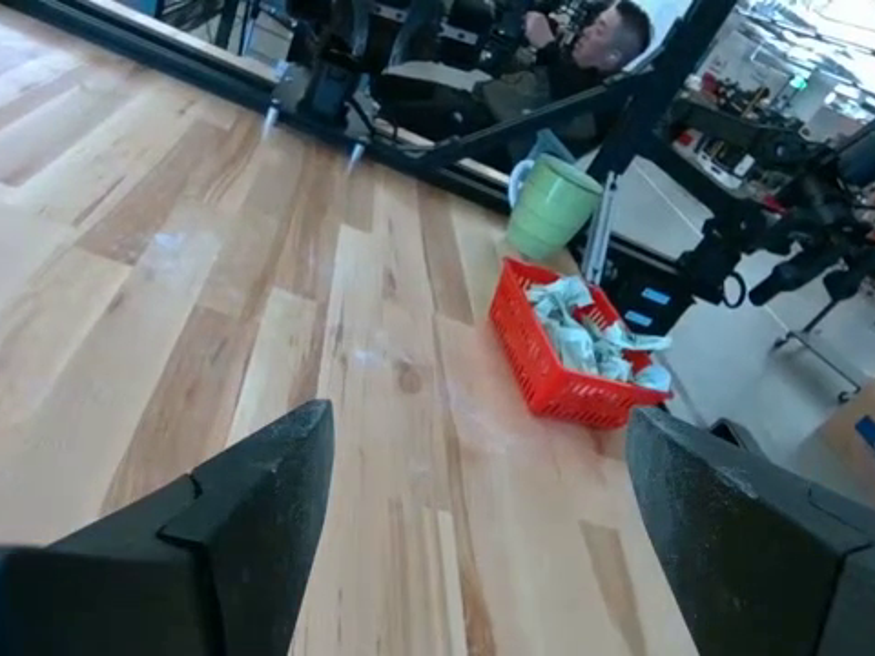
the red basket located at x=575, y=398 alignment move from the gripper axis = 9.3 cm right; 14.1 cm down
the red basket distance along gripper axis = 30.4 cm
